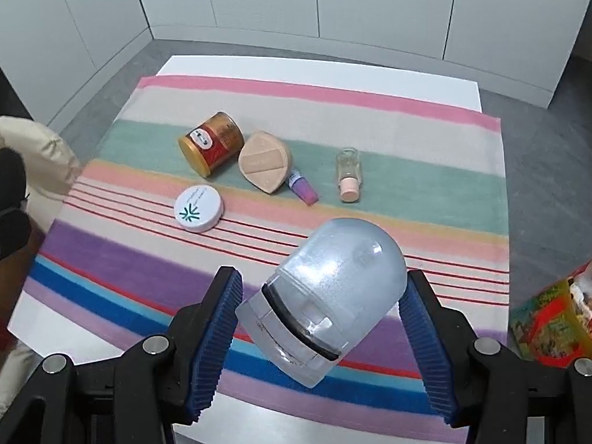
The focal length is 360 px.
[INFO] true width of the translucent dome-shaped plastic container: 35 millimetres
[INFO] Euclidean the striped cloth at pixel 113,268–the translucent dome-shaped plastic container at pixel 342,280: 352 millimetres
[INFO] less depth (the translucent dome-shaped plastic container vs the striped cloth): The translucent dome-shaped plastic container
